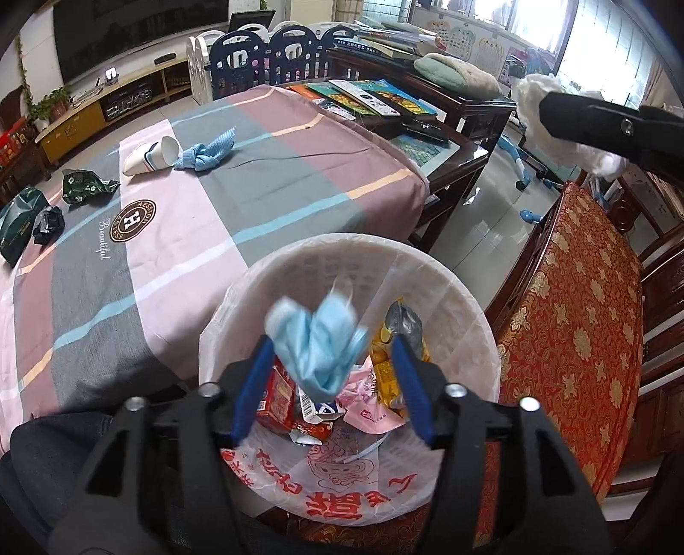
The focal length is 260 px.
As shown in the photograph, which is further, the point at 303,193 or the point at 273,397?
the point at 303,193

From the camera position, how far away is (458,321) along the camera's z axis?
0.27 m

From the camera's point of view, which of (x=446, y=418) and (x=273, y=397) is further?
(x=273, y=397)

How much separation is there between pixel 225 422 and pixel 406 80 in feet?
2.58

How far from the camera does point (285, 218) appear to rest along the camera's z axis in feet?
0.99

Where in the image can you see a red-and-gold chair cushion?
[577,333]

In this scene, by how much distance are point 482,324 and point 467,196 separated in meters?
1.12

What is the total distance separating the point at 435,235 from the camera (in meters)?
0.75

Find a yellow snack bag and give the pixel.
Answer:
(387, 367)

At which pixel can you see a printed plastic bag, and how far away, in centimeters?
(325, 500), 15.6 centimeters

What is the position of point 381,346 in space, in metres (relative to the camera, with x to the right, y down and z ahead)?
(0.059, 0.084, 0.297)

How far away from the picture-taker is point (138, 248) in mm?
261

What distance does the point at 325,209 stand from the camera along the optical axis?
31.6 centimetres

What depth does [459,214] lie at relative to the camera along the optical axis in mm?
1049

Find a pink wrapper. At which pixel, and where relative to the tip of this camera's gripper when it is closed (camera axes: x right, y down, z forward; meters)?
[368, 410], offset (0.045, 0.127, 0.151)

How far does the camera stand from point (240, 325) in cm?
23.6

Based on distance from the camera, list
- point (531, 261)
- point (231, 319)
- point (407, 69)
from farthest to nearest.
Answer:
1. point (531, 261)
2. point (407, 69)
3. point (231, 319)

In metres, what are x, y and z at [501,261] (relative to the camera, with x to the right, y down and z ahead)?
(0.710, -0.055, 0.930)

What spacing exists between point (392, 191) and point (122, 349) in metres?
0.38

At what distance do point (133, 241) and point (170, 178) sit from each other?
5.00 inches

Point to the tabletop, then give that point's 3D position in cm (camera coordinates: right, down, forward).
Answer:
(265, 197), at (-8.3, -9.9, 32.0)

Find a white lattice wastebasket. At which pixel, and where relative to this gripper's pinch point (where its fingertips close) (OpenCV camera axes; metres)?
(466, 299), offset (0.145, -0.008, 0.124)

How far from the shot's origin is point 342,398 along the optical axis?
0.29 meters
